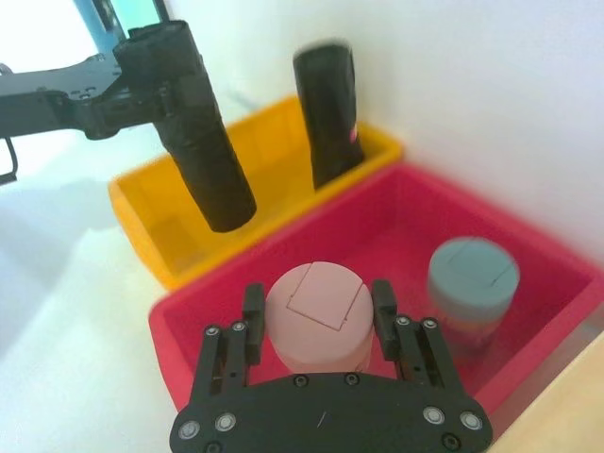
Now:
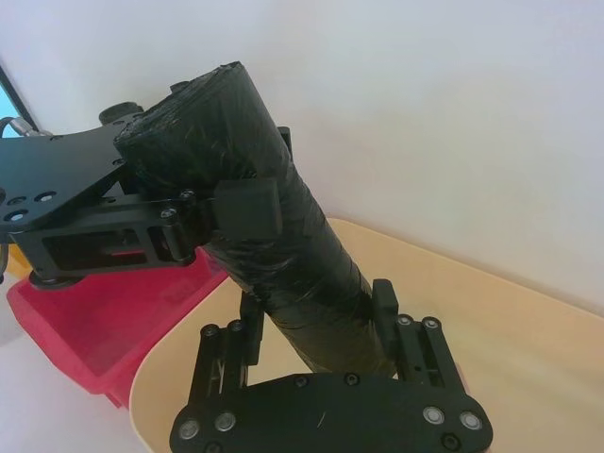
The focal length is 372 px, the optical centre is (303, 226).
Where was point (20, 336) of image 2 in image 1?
[154, 354]
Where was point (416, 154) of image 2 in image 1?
out of view
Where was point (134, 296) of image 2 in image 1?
hidden
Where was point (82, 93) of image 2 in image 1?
[250, 30]
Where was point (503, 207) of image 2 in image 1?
out of view
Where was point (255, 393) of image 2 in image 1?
on the gripper
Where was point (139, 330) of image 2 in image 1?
hidden
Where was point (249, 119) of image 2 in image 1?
moved
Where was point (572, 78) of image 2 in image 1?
out of view
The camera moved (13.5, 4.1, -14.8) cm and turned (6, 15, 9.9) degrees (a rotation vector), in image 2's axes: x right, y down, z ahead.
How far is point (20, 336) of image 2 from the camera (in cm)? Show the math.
In image 1: (154, 354)
Lens distortion: small
Corrected for the turn = (154, 354) rotated by (-6, -15, -9.9) degrees = (48, 462)
Shift in y = 462 − 336 = 126 px
Pixels from centre = 462 − 226 = 236 px
Depth = (focal length × move down − pixels from centre × move ahead) / shift = (372 × 4.1 − 236 × (-14.8)) / 126 = (1525.2 − (-3492.8)) / 126 = 5018 / 126 = 39.8 cm
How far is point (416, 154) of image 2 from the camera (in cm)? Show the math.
In image 1: out of view, so can't triangulate
Estimated depth ≈ 30.2 cm
